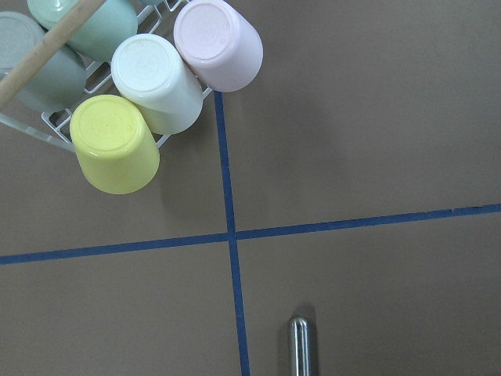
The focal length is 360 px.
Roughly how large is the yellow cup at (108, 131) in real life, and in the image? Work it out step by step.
Actual size ≈ 9.3 cm
Edges: (95, 96), (132, 191)
Size in the image = sqrt((132 - 95)^2 + (191 - 96)^2) = 102 px
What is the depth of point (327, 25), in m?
0.459
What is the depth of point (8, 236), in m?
0.437
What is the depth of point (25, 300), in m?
0.429
